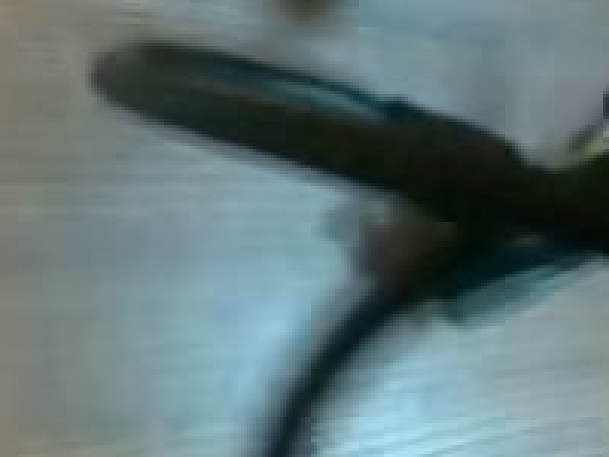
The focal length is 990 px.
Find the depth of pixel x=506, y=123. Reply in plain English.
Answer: In camera coordinates, pixel x=506, y=123 has a depth of 26.7 centimeters.
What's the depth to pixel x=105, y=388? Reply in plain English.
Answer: Measured from the camera, pixel x=105, y=388 is 23.1 centimeters away.
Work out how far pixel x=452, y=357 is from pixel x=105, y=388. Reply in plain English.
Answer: Going straight from pixel x=452, y=357 to pixel x=105, y=388 covers 11.0 centimeters.
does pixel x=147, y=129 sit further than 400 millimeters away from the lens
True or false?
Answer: False.
